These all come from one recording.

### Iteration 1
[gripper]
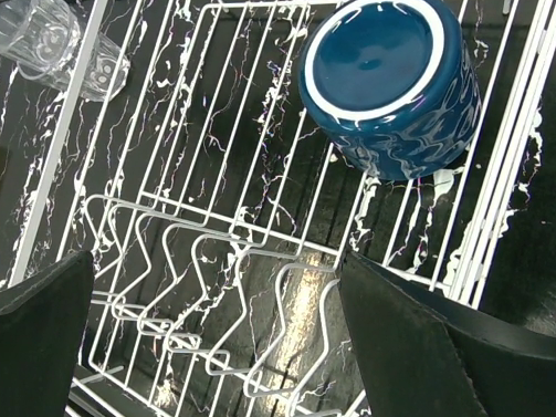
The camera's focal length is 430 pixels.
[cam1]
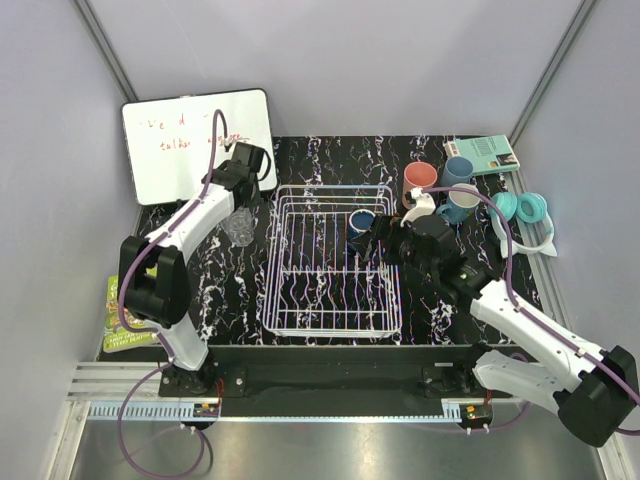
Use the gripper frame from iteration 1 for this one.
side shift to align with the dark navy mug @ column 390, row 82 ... 8.7 cm right

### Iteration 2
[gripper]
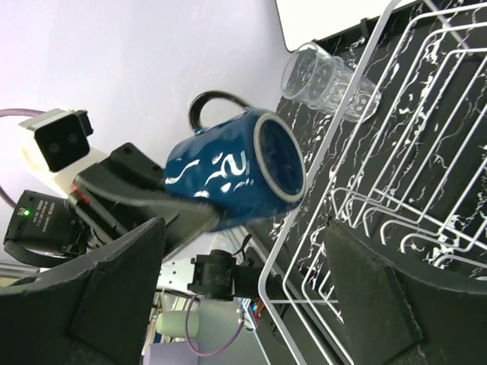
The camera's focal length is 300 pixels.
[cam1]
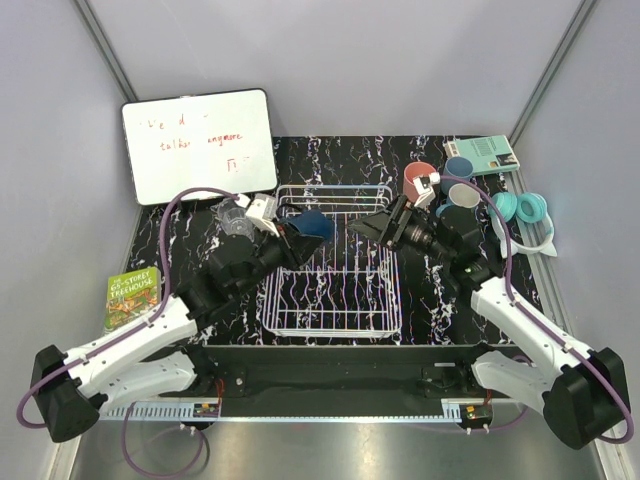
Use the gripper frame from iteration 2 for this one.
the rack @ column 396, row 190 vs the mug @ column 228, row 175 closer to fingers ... The mug
